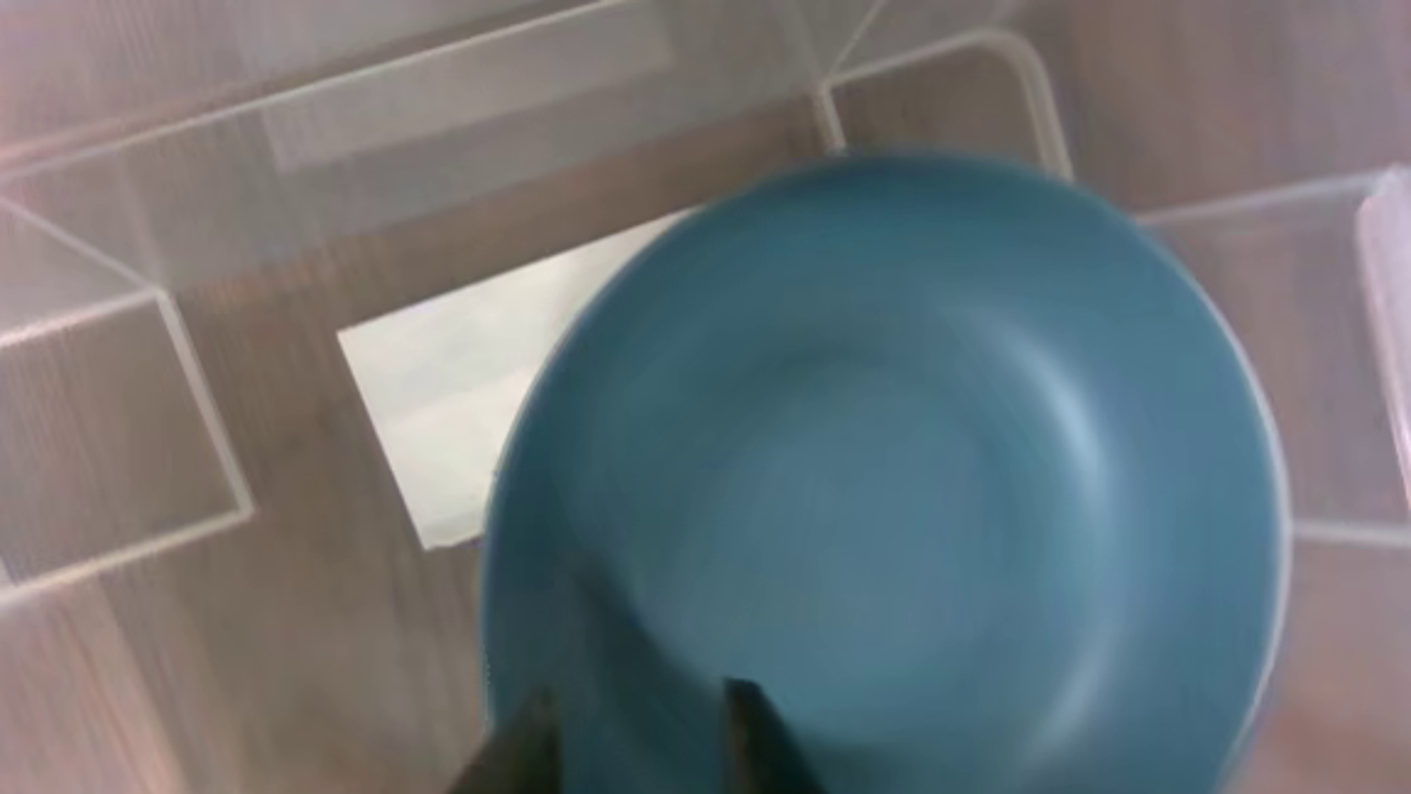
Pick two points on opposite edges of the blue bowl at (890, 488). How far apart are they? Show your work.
Real size ≈ 20.5 cm
Edges: (491, 519), (1282, 519)
Size in the image = 1282 − 491 = 791 px
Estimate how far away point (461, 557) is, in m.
0.25
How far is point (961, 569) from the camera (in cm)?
23.9
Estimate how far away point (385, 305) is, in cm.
24.1
